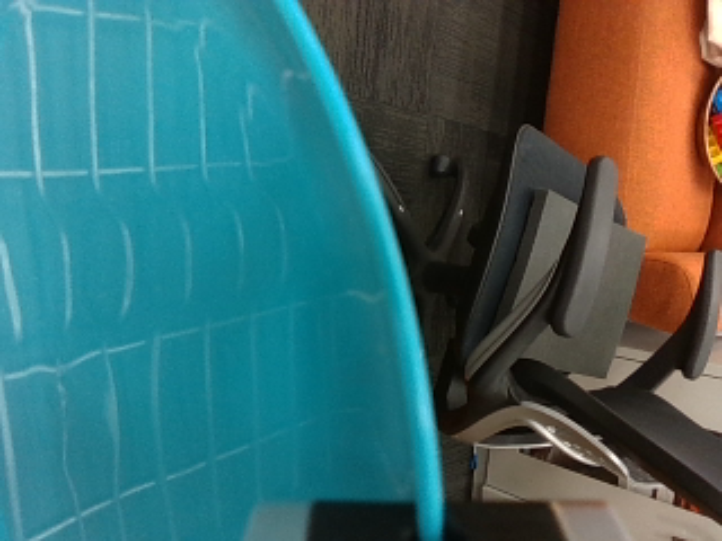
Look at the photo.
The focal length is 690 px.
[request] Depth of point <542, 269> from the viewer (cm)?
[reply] 123.5 cm
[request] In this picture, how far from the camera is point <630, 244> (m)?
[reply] 1.410 m
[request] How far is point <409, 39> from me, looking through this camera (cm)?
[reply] 157.5 cm
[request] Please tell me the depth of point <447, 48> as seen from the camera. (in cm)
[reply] 167.7 cm
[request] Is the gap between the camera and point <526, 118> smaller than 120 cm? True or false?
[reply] False
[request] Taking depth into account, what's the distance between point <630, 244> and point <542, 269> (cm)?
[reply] 28.6 cm
